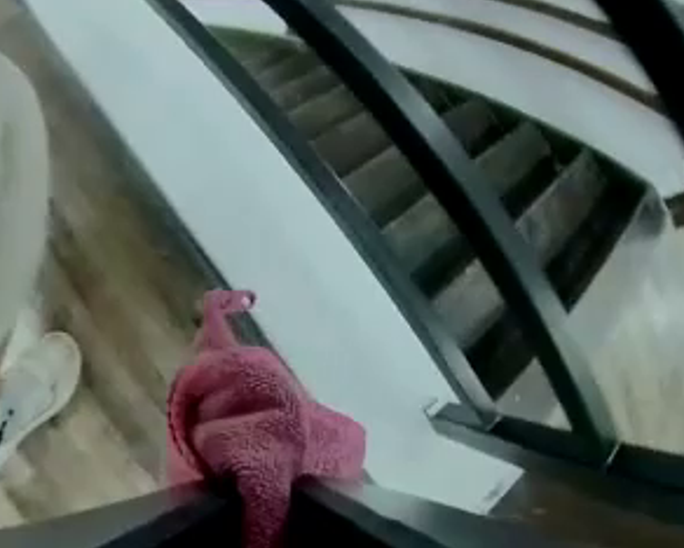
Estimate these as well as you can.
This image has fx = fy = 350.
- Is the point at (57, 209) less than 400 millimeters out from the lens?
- No
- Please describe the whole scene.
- A gripper holds a bunched-up pink cloth near a dark railing beside a white ledge. Past the railing, a dark staircase curves downward, and on the left there is a wood-look floor with a white shoe on it.
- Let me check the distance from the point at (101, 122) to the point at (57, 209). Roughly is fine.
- Straight line: 202 millimeters.
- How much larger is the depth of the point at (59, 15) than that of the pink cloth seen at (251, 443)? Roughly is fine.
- Around 459 millimeters, I think.
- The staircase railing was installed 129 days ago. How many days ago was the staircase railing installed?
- The staircase railing was installed 129 days ago.
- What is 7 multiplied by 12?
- It's 84
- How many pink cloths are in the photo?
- Just one
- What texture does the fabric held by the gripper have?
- It has a fuzzy, terry-like texture.
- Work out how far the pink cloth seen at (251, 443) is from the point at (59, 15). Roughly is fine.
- roughly 972 millimeters
